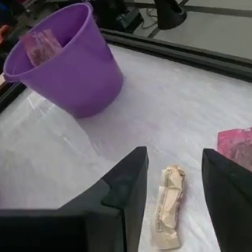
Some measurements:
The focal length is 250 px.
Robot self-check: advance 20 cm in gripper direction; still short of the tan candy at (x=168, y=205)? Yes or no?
no
